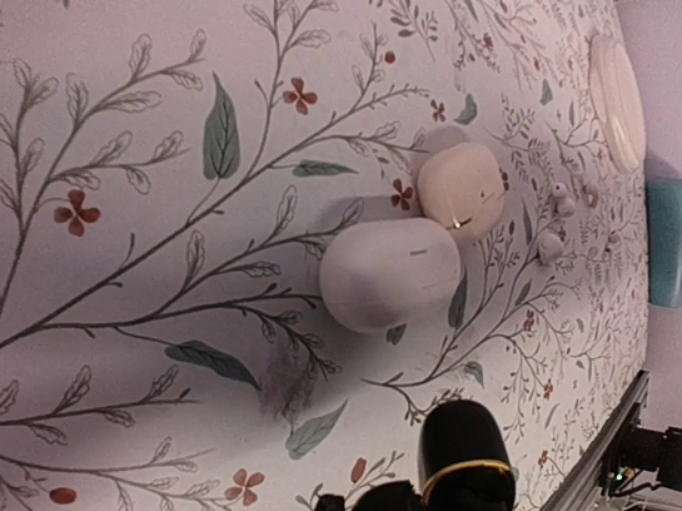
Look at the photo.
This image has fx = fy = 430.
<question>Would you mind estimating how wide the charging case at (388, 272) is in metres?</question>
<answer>Around 0.037 metres.</answer>
